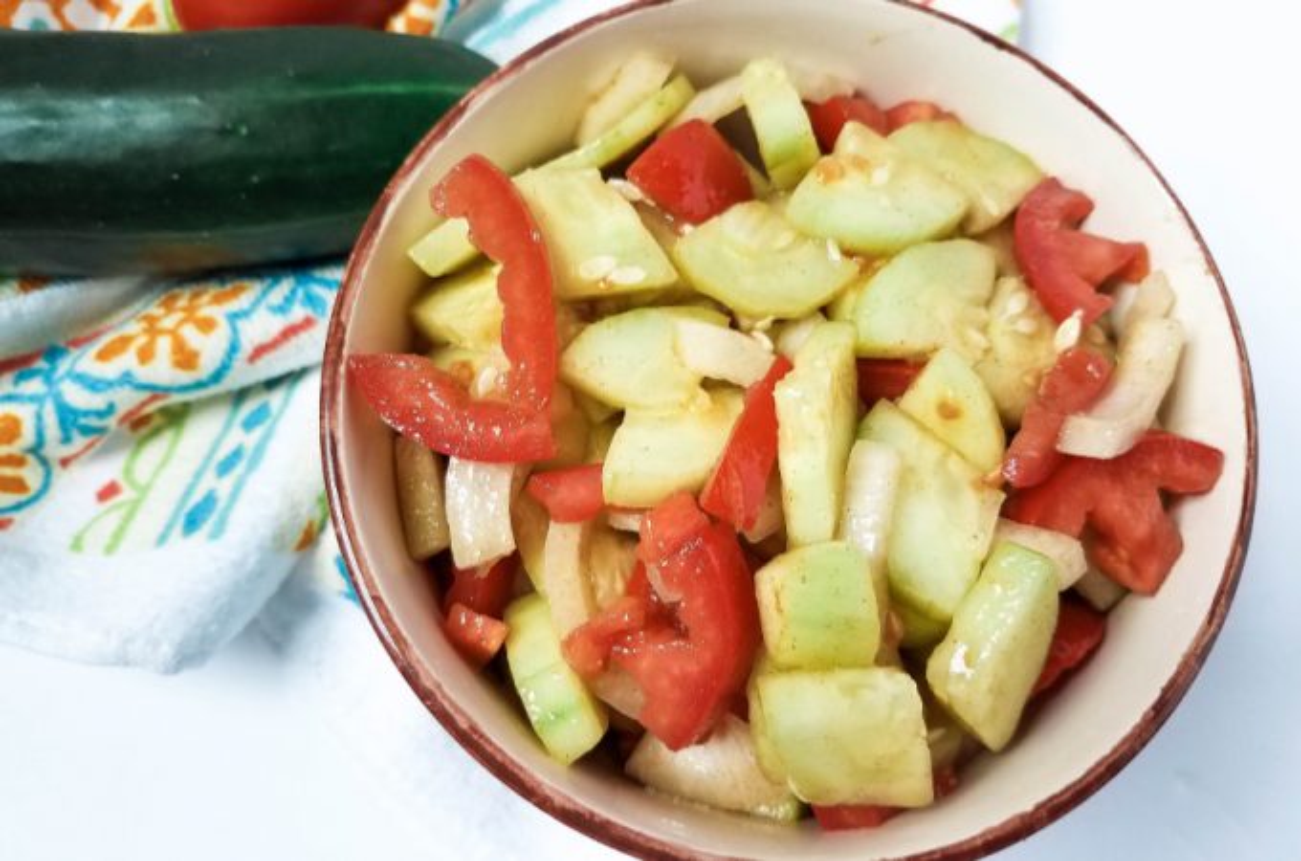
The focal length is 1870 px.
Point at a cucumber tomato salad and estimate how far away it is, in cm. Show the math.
Position in the image: (785, 437)
Edges: (349, 360), (1175, 529)
Span in the image = √((1175 − 349)² + (529 − 360)²) = 843 px
True span ≈ 14.8 cm
Depth = focal length × true span / span in the image = 1870 × 14.8 / 843 = 32.8 cm
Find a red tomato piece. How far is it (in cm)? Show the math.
Position in the image: (521, 339)
Edges: (460, 454), (506, 178)
Span in the image = √((506 − 460)² + (454 − 178)²) = 280 px
True span ≈ 4.8 cm
Depth = focal length × true span / span in the image = 1870 × 4.8 / 280 = 32.1 cm
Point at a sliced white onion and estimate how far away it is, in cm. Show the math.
Position in the image: (712, 772)
Edges: (632, 754), (796, 802)
Span in the image = √((796 − 632)² + (802 − 754)²) = 171 px
True span ≈ 3.0 cm
Depth = focal length × true span / span in the image = 1870 × 3.0 / 171 = 32.8 cm
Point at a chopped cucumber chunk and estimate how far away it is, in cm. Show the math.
Position in the image: (815, 433)
Edges: (806, 542), (827, 324)
Span in the image = √((827 − 806)² + (542 − 324)²) = 219 px
True span ≈ 3.7 cm
Depth = focal length × true span / span in the image = 1870 × 3.7 / 219 = 31.6 cm
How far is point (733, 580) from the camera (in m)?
0.312
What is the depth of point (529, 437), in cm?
31.8
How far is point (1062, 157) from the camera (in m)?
0.351
